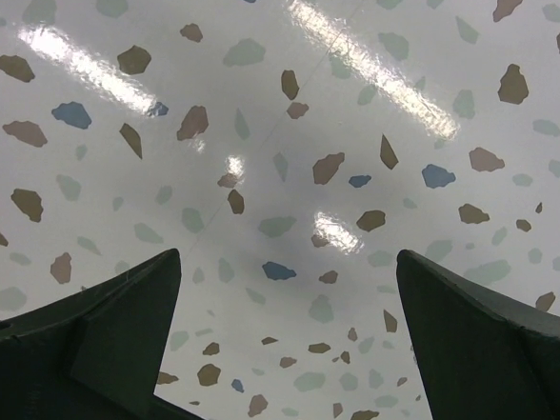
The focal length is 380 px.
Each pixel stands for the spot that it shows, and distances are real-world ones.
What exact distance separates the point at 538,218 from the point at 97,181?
24.5 cm

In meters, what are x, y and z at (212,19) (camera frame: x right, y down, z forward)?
(-0.031, -0.088, 0.175)

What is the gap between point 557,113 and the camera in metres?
0.187

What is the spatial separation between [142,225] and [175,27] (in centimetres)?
10.3

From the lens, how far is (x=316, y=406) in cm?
25.2

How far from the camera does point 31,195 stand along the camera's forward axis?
203mm

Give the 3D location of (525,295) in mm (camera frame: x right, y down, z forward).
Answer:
(151, 53, 224)

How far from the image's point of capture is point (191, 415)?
0.255m

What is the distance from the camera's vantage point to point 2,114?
7.46 inches

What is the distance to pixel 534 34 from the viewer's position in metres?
0.175

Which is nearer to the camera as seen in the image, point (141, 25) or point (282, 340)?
point (141, 25)

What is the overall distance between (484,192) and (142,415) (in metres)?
0.192

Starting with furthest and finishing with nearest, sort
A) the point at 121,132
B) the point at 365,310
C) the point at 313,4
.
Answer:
the point at 365,310, the point at 121,132, the point at 313,4

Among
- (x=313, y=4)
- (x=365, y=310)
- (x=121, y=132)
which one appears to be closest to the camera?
(x=313, y=4)

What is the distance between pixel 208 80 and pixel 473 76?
131mm

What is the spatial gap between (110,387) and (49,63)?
160mm

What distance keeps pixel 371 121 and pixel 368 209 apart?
0.155ft

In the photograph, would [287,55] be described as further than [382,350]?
No

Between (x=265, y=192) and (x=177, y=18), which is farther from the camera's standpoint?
(x=265, y=192)

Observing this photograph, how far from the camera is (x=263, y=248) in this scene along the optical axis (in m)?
0.213

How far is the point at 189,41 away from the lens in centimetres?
17.8

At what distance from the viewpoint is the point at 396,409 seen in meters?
0.254

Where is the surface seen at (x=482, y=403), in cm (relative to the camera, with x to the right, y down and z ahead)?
(4.6, 4.4, 8.2)
